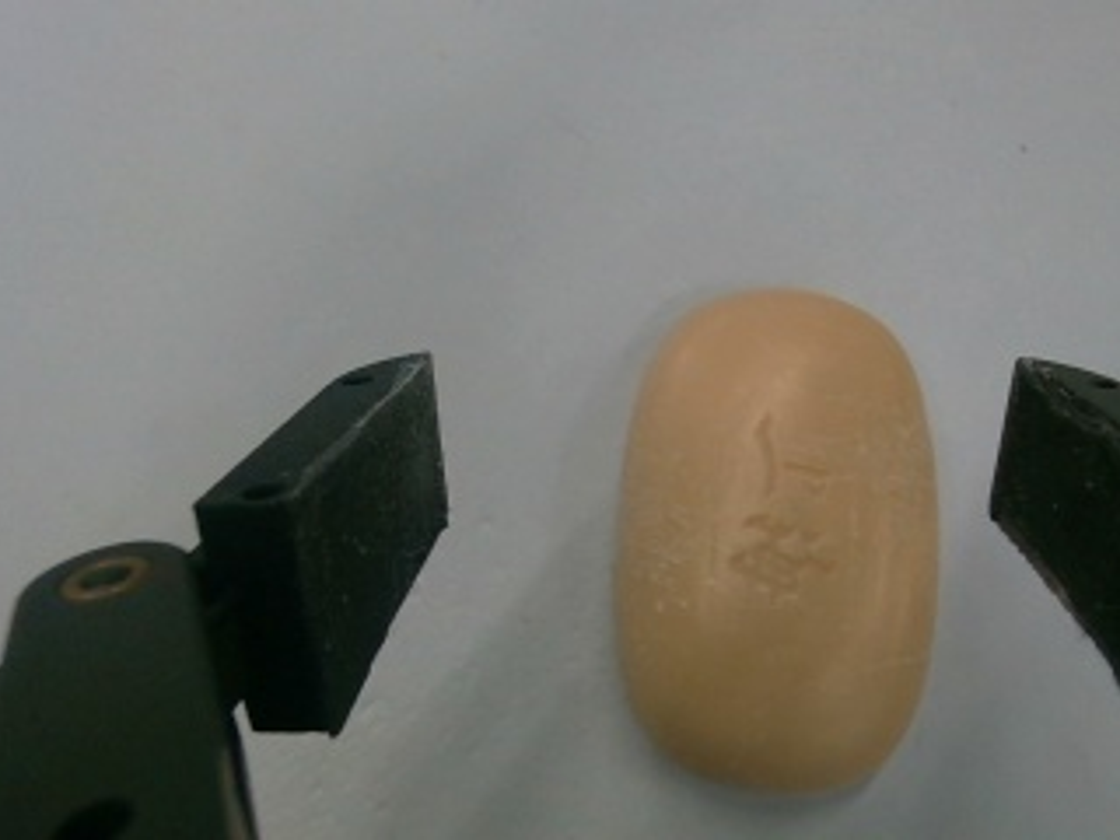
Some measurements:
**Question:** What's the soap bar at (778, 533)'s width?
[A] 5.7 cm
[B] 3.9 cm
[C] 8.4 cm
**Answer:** A

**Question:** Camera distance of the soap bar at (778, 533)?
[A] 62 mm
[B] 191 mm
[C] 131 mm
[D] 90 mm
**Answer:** C

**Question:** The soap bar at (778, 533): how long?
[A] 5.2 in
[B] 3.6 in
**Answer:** B

